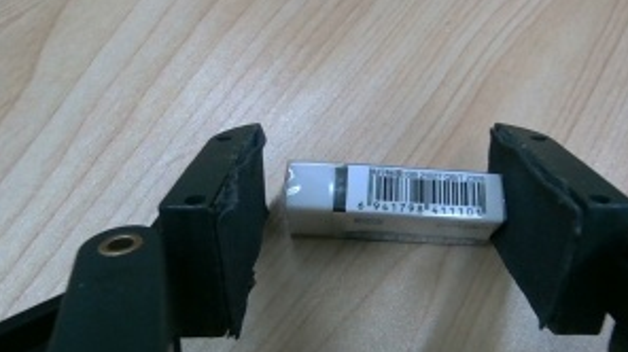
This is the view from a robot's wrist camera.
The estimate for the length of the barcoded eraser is 0.043 m.
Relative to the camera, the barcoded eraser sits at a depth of 0.086 m.
